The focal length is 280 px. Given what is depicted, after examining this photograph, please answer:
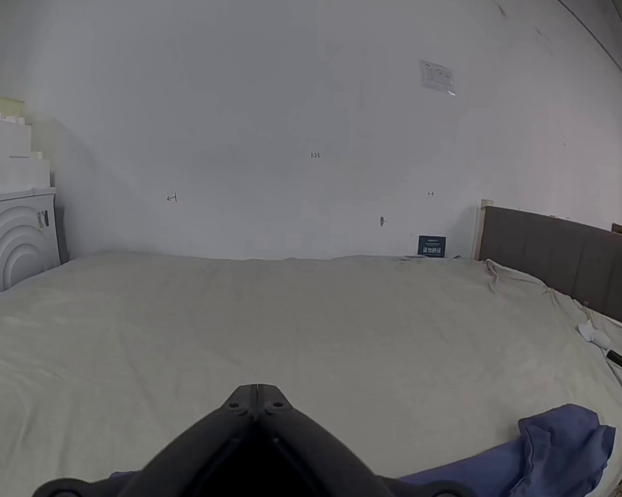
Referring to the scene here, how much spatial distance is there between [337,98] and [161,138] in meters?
0.822

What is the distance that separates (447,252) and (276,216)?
94.0 cm

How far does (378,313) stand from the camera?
0.685 meters

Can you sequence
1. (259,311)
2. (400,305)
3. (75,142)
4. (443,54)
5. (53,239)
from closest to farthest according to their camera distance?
(259,311)
(400,305)
(53,239)
(75,142)
(443,54)

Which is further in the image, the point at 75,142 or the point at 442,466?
the point at 75,142

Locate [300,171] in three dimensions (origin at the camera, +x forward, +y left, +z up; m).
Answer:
(1.215, 0.038, 0.341)

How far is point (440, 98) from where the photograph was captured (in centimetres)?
125.9

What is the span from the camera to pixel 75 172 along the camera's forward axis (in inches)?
39.40

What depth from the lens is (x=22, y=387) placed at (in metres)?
0.227

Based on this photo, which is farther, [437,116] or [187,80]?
[437,116]

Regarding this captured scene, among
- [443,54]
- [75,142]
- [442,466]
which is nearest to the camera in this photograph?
[442,466]

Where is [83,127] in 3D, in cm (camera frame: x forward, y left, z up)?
(96.3, 107.3, 63.3)

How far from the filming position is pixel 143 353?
0.405 meters

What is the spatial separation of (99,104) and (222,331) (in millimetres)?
1283

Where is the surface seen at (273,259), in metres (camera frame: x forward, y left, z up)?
(1.268, 0.169, -0.051)

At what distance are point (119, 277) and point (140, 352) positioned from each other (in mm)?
476

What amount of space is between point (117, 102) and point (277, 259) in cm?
109.6

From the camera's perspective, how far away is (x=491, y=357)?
0.496 meters

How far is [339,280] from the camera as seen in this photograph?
3.018 feet

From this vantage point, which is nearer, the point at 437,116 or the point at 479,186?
the point at 437,116

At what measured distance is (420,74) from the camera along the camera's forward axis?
1217 millimetres

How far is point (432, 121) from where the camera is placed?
1276mm

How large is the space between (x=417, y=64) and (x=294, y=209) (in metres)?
1.022
